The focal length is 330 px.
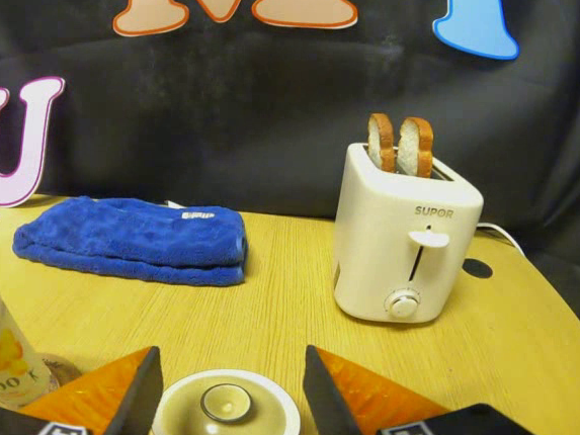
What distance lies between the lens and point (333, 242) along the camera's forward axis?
18.46 inches

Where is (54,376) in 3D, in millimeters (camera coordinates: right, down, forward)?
(-189, 156, 186)

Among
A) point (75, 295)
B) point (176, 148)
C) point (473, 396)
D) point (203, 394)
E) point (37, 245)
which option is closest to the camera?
point (203, 394)

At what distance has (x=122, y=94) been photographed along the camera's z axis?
46.4 cm

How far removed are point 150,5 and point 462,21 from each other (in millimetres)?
495

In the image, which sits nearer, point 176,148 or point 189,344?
point 189,344

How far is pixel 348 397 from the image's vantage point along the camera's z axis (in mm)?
102

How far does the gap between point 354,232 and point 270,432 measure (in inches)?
8.54

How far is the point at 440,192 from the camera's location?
269 mm

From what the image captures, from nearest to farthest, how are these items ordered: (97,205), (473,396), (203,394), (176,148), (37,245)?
(203,394), (473,396), (37,245), (97,205), (176,148)

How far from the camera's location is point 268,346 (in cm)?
29.2

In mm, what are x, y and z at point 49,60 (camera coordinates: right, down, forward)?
(-422, -333, 402)

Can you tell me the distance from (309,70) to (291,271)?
338mm

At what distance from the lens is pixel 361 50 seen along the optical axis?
0.430 meters

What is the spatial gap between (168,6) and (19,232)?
451 mm

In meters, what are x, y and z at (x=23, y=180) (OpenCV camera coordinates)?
(-0.483, -0.079, 0.445)

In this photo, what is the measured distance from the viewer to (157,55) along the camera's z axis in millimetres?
431

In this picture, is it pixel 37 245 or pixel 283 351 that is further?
pixel 37 245

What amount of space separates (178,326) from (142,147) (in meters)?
0.374

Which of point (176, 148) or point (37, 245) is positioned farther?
point (176, 148)

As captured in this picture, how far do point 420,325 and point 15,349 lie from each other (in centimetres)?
37.9

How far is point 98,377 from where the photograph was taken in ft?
0.326

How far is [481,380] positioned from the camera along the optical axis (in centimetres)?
24.2
